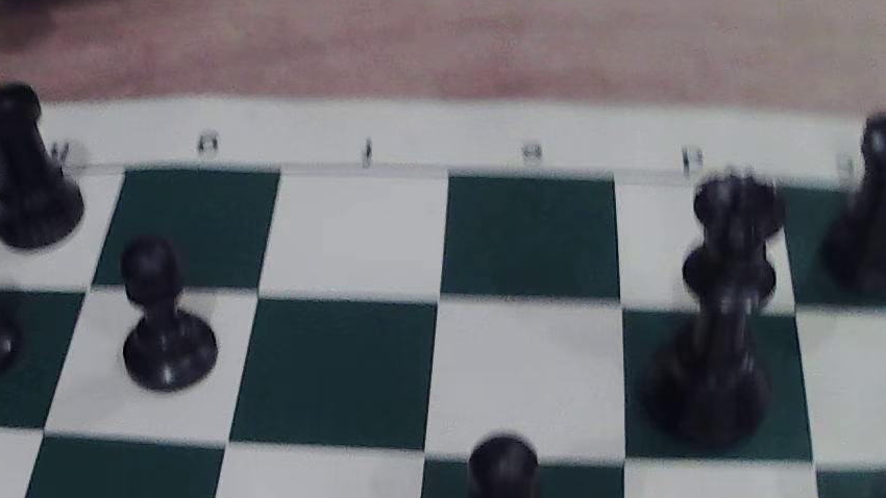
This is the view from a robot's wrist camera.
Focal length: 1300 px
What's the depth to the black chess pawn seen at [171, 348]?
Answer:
25 cm
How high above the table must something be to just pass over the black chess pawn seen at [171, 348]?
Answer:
3 cm
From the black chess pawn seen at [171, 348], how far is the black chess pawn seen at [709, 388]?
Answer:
10 cm
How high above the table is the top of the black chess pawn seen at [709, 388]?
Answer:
5 cm
